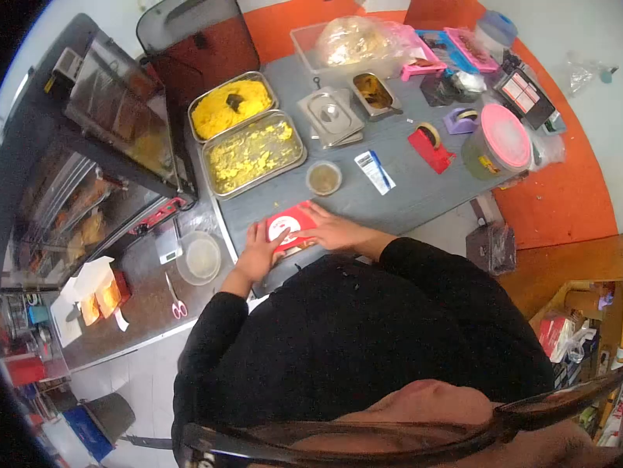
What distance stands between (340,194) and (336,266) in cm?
29.4

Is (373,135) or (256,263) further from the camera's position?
(373,135)

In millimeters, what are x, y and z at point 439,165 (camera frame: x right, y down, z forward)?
(413, -227, 682)

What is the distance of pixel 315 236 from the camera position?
583mm

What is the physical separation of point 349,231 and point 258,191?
0.312m

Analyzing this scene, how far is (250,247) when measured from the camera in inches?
22.51

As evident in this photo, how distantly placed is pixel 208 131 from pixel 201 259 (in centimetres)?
40.8

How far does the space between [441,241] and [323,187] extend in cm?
116.0

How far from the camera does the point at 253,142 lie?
0.723 meters

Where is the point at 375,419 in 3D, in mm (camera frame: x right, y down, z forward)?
(24, 80, 77)

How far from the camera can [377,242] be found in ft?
1.855

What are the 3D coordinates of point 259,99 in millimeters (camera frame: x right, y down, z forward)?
(-182, -436, 685)

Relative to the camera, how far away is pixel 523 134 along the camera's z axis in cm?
49.8

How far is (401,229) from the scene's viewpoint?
688 mm

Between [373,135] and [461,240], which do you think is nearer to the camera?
[373,135]

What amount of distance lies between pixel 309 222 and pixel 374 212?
0.675 ft

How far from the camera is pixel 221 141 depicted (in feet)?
2.268

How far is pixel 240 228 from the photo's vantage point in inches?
28.27

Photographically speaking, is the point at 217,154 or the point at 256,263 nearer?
the point at 256,263

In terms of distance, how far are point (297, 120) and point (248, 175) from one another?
22.2 cm

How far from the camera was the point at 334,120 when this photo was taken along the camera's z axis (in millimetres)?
607
